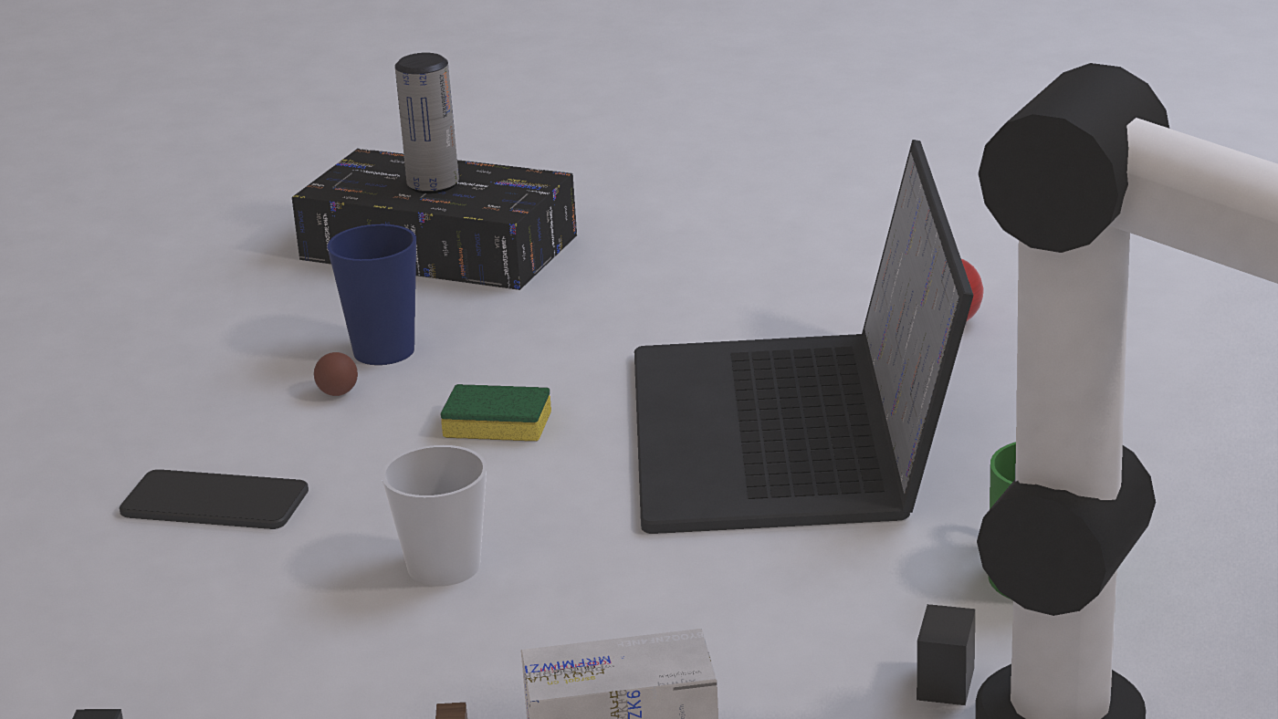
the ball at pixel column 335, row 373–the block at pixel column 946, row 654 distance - 0.70m
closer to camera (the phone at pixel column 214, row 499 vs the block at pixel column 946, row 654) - the block
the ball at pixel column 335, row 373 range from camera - 2.10m
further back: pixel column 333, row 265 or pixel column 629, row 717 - pixel column 333, row 265
